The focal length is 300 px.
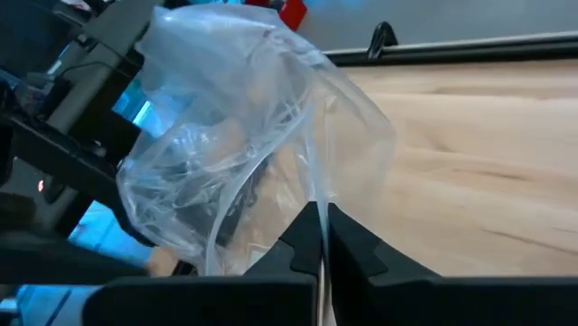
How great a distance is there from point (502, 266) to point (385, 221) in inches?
4.95

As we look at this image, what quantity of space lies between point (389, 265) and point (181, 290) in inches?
1.71

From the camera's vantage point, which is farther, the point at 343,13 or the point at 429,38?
the point at 343,13

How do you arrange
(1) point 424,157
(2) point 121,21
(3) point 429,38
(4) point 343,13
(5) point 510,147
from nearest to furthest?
(5) point 510,147 < (1) point 424,157 < (2) point 121,21 < (3) point 429,38 < (4) point 343,13

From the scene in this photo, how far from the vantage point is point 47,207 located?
0.629 meters

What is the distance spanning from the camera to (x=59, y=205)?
0.612m

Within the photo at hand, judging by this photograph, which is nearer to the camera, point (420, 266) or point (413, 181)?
point (420, 266)

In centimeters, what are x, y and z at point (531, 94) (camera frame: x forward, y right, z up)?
(34.1, 28.9, 8.2)

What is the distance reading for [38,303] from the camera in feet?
7.636

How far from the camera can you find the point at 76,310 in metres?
2.017

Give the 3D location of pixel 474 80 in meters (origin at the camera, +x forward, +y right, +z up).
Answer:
(0.389, 0.251, 0.111)

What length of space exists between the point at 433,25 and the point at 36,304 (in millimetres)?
3426

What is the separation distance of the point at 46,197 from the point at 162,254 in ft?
0.942

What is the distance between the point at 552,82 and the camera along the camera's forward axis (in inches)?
13.17

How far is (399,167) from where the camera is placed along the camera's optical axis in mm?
392

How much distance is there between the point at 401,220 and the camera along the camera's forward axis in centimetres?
35.9

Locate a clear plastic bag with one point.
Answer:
[244, 136]

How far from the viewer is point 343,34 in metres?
1.960
